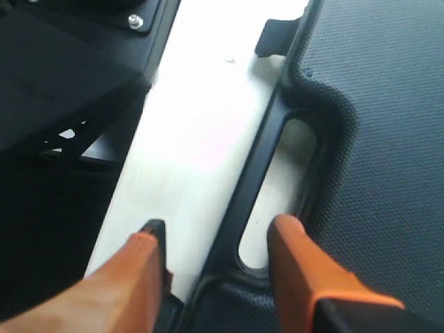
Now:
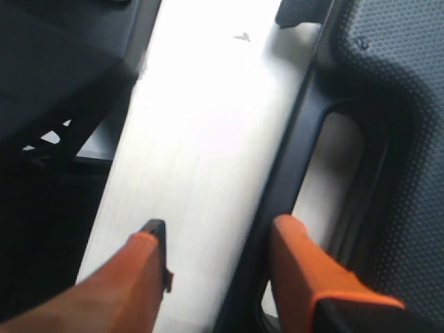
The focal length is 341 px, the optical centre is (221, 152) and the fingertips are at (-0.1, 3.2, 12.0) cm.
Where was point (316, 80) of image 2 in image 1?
[280, 95]
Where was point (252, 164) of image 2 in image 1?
[233, 154]
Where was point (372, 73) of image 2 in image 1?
[315, 92]
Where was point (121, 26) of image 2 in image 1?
[142, 49]
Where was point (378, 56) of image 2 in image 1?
[318, 81]
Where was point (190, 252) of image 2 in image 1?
[187, 218]
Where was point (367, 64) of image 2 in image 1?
[311, 86]
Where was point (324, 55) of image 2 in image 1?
[285, 79]
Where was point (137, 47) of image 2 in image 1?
[152, 65]
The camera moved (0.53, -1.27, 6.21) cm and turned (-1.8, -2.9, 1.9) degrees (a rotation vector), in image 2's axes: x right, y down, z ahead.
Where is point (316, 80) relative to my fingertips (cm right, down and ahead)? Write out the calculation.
Match in image 1: (280, 95)
Lens distortion: small
With the camera's turn undone = (280, 95) rotated by (1.8, 2.9, -1.9) degrees = (296, 81)
Disparity in x = 296 − 316 = -20 px
Pixels from centre = 296 − 221 = 75 px
Depth = (focal length × move right − pixels from centre × move ahead) / disparity = (341 × 0.53 − 75 × 6.21) / (-20) = (180.73 − 465.75) / (-20) = -285.02 / (-20) = 14.3 cm
Right of the camera = (x − centre x) × depth / focal length = (316 − 221) × 14.3 / 341 = 4.0 cm
Down from the camera = (y − centre y) × depth / focal length = (80 − 152) × 14.3 / 341 = -3.0 cm
From the fingertips = (right, down, depth) − fingertips = (4.0, -3.0, 14.3) − (-0.1, 3.2, 12.0) = (4.1, -6.2, 2.3) cm
Would closing now pinch that exact spot? no
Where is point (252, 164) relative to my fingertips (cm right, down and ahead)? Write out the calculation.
Match in image 1: (233, 154)
Lens distortion: small
With the camera's turn undone = (233, 154) rotated by (1.8, 2.9, -1.9) degrees = (250, 143)
Disparity in y = 143 − 164 = -21 px
Pixels from centre = 143 − 152 = -9 px
Depth = (focal length × move down − pixels from centre × move ahead) / disparity = (341 × (-1.27) − (-9) × 6.21) / (-21) = (-433.07 − (-55.89)) / (-21) = -377.18 / (-21) = 18.0 cm
Right of the camera = (x − centre x) × depth / focal length = (252 − 221) × 18.0 / 341 = 1.6 cm
Down from the camera = (y − centre y) × depth / focal length = (164 − 152) × 18.0 / 341 = 0.6 cm
From the fingertips = (right, down, depth) − fingertips = (1.6, 0.6, 18.0) − (-0.1, 3.2, 12.0) = (1.7, -2.6, 6.0) cm
Would closing now pinch that exact spot? no
